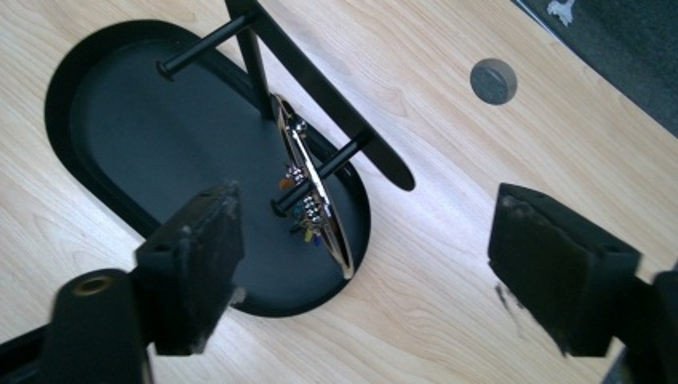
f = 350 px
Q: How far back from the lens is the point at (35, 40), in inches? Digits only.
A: 12.4
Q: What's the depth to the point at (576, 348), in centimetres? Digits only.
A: 6.9
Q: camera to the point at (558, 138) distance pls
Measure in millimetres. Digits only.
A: 355
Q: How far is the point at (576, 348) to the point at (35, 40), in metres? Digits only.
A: 0.441
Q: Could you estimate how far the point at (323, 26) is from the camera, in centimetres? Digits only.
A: 34.6
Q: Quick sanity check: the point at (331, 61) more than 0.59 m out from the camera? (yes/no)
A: no
